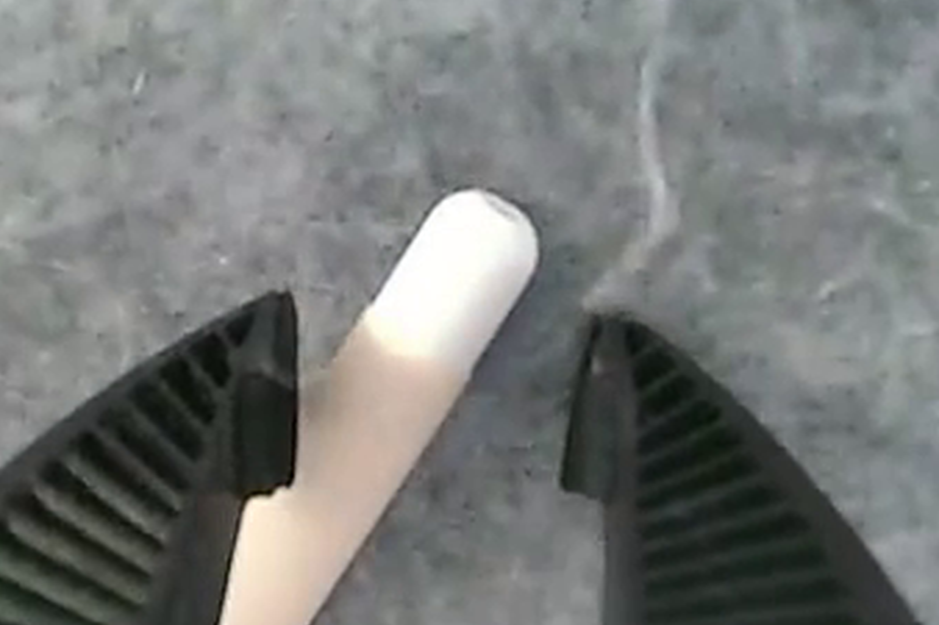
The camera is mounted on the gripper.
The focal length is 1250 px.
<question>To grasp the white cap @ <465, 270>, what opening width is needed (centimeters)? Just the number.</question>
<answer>1.3</answer>
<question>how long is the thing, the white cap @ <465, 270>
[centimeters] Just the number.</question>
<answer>1.9</answer>
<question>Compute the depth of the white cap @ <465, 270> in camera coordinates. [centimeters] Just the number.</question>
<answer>13.2</answer>
